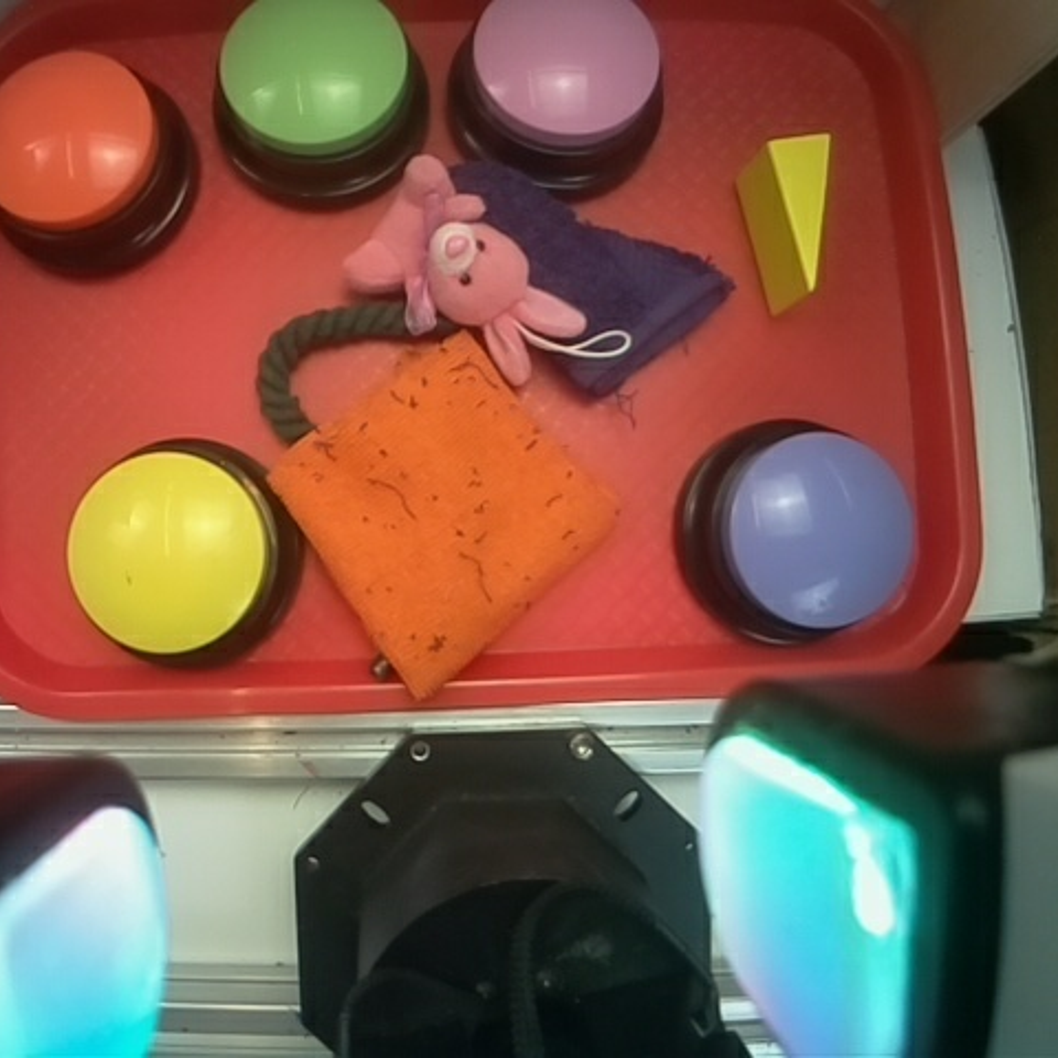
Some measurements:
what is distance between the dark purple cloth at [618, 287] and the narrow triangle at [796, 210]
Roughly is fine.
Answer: About 7 cm.
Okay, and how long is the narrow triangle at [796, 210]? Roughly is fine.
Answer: Around 7 cm long.
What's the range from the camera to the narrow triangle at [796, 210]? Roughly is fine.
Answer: 26 cm, roughly.
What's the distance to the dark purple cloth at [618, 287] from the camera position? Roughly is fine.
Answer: About 27 cm from the camera.
